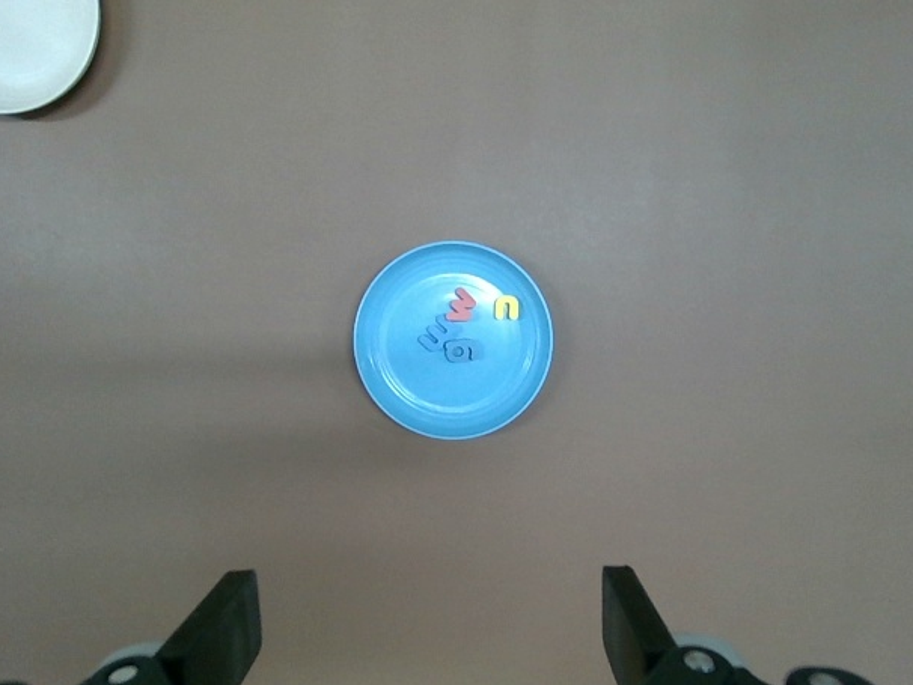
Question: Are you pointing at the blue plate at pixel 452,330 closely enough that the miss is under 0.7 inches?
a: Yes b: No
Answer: b

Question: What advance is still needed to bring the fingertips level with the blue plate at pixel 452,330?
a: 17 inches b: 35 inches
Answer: a

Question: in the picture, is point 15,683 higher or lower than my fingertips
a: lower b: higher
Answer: a

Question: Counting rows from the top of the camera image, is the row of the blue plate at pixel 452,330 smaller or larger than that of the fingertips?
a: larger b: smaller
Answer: b

